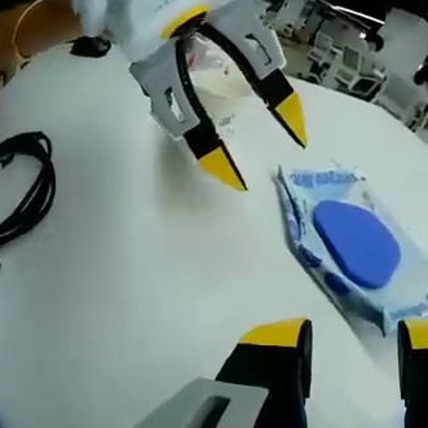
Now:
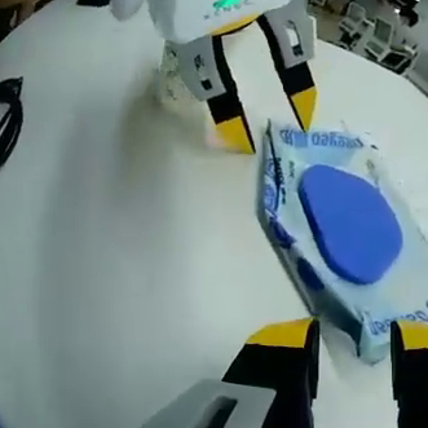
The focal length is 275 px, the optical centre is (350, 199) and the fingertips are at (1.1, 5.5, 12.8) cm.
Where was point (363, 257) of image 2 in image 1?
[372, 268]
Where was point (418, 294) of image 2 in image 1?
[418, 291]
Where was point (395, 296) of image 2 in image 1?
[400, 294]
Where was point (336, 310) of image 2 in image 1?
[363, 307]
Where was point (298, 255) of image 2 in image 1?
[325, 271]
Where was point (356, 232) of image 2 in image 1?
[363, 249]
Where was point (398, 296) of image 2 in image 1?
[403, 294]
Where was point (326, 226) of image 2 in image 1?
[341, 247]
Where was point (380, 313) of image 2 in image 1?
[392, 306]
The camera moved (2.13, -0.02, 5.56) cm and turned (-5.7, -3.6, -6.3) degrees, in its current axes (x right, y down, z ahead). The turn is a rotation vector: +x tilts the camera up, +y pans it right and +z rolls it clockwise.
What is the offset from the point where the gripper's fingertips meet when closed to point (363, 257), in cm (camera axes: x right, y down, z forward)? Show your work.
In image 1: (372, 268)
Lens distortion: small
Without the rotation = (372, 268) rotated by (5.7, 3.6, 6.3) degrees = (383, 243)
Disparity in x = 383 - 363 = 20 px
Pixels from centre = 383 - 350 = 33 px
Depth = (focal length × move right - pixels from centre × move ahead) / disparity = (275 × 2.13 - 33 × 5.56) / 20 = (585.75 - 183.48) / 20 = 402.27 / 20 = 20.1 cm
Right of the camera = (x - centre x) × depth / focal length = (363 - 350) × 20.1 / 275 = 1.0 cm
Down from the camera = (y - centre y) × depth / focal length = (257 - 199) × 20.1 / 275 = 4.2 cm
From the fingertips = (right, down, depth) - fingertips = (1.0, 4.2, 20.1) - (1.1, 5.5, 12.8) = (-0.1, -1.3, 7.3) cm
If I closed now, would that point be between the fingertips? no
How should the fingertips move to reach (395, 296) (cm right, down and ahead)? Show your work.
In image 1: (400, 294)
Lens distortion: too large to triangulate
Depth ≈ 17.9 cm
Right of the camera ≈ 3.1 cm
Down from the camera ≈ 6.7 cm
From the fingertips = (right, down, depth) - fingertips = (3.1, 6.7, 17.9) - (1.1, 5.5, 12.8) = (2.0, 1.2, 5.1) cm
If I closed now, would that point be between the fingertips? no
